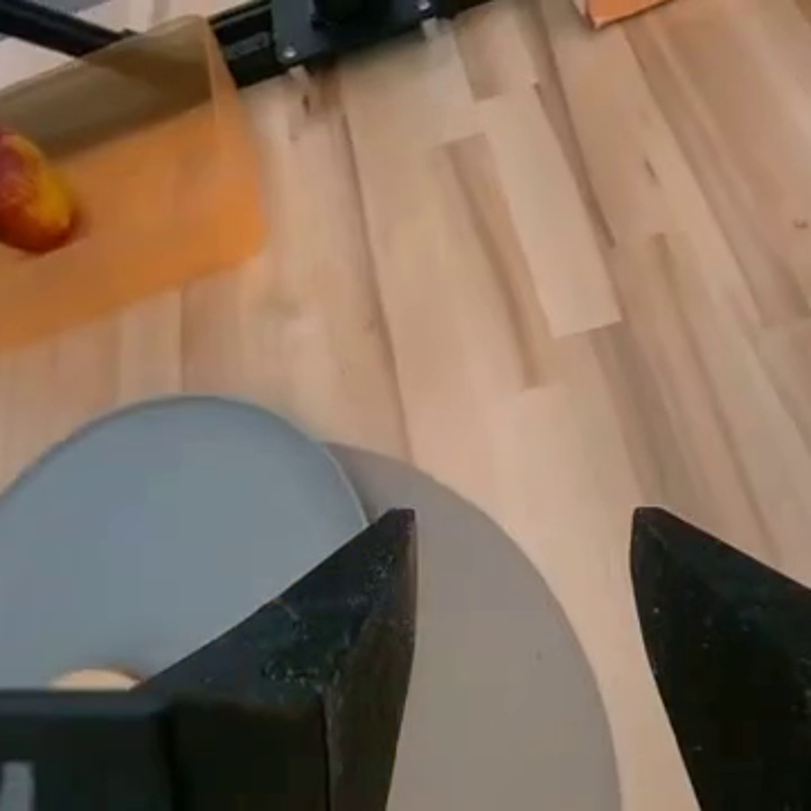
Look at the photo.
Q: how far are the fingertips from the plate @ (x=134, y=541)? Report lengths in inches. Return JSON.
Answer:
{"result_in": 14.7}
